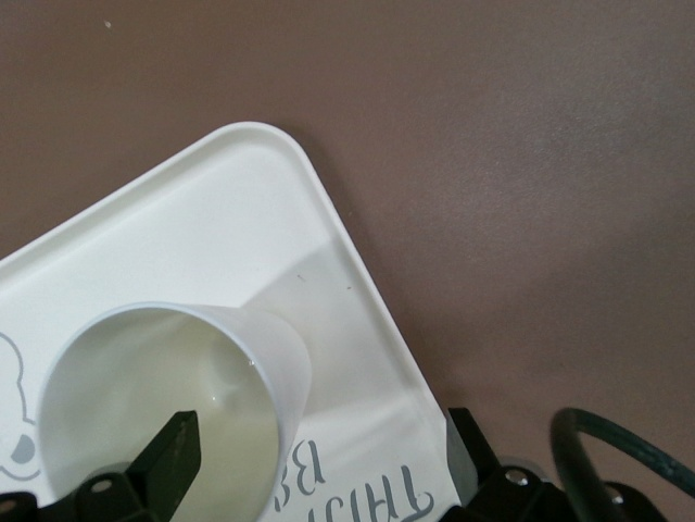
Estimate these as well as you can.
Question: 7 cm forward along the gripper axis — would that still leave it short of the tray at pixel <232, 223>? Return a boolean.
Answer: False

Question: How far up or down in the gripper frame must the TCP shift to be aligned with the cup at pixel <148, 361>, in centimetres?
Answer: 2.1 up

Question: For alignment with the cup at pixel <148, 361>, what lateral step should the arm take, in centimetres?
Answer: 6.8 left

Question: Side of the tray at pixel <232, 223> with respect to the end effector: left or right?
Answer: left

